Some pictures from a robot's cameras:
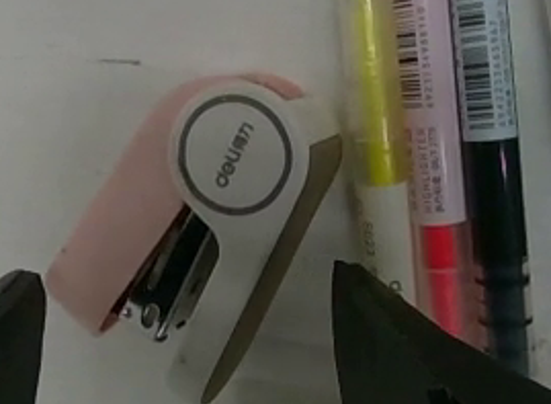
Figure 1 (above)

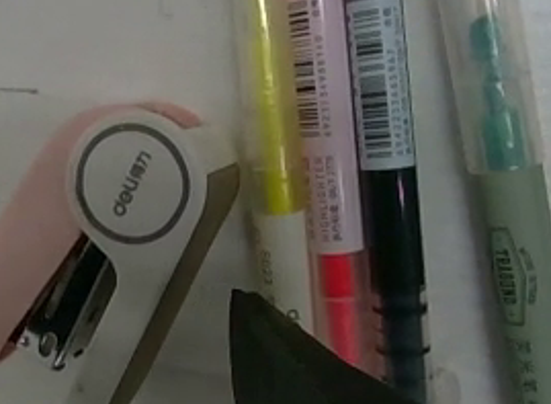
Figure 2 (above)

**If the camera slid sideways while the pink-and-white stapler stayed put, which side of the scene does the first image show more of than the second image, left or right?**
left

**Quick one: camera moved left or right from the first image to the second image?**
right

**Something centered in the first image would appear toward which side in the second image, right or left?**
left

